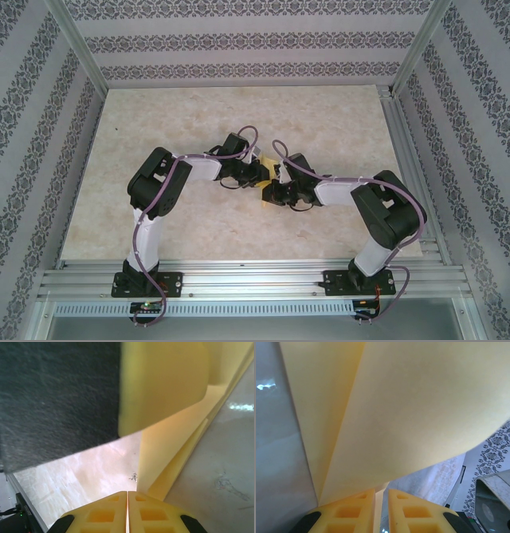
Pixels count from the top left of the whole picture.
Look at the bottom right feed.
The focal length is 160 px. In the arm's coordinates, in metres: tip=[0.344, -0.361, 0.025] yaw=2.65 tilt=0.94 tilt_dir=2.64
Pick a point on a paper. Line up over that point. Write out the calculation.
Paper: at (414, 414)
Going straight down, the gripper lands at: (381, 496)
Offset right in the picture ≈ 0.011 m
Offset up in the picture ≈ 0.050 m
Picture right, in the arm's axes = (cos(yaw), sin(yaw)) = (cos(2.65), sin(2.65)) = (-0.882, 0.472)
Picture up, in the arm's axes = (-sin(yaw), cos(yaw)) = (-0.472, -0.882)
Move = offset right × picture right + offset up × picture up = 0.011 × (-0.882, 0.472) + 0.050 × (-0.472, -0.882) = (-0.033, -0.039) m
Goal = tip + move = (0.344, -0.361) + (-0.033, -0.039) = (0.311, -0.400) m
Distance to move = √((-0.033)² + (-0.039)²) = 0.051 m
Lined up to begin with (within 0.02 m)? 0.051 ≥ 0.02, so no
